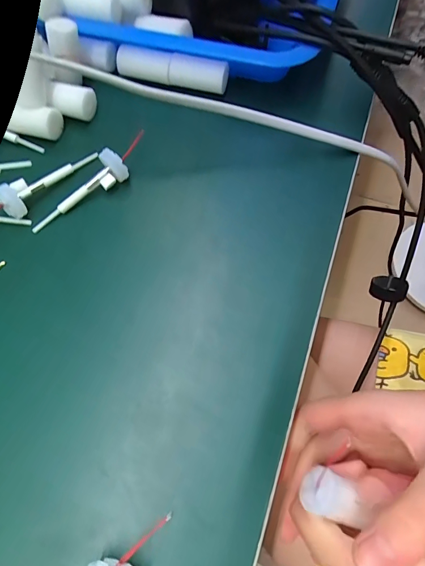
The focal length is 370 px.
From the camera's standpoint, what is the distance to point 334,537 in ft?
0.544

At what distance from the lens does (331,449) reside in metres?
0.215

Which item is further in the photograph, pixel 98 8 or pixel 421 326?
pixel 421 326

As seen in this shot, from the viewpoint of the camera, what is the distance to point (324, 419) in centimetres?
20.6

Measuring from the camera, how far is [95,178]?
22.8 centimetres

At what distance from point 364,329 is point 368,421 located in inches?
10.45

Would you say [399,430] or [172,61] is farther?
[172,61]

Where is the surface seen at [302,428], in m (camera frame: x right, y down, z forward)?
(0.052, 0.084, 0.214)

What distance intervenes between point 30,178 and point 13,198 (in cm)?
3.9

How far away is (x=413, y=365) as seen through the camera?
0.368 m

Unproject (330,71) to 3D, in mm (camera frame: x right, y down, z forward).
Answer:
(82, -147, 258)

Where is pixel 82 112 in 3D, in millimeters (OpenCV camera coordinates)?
(-89, -116, 253)

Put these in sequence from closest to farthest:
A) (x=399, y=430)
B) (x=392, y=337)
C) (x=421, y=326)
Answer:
(x=399, y=430)
(x=392, y=337)
(x=421, y=326)

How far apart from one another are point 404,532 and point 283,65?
253 millimetres

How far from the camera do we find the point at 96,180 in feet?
0.751

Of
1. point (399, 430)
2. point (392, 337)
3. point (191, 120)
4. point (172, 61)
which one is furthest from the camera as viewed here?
point (392, 337)

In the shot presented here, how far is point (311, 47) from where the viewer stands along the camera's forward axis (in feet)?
0.789

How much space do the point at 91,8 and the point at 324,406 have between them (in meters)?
0.293

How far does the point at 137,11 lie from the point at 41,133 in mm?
115

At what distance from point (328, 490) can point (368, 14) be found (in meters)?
0.428

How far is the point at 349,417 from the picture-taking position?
0.196 meters

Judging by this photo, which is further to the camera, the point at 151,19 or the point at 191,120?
the point at 151,19

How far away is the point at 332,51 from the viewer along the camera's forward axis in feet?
0.785
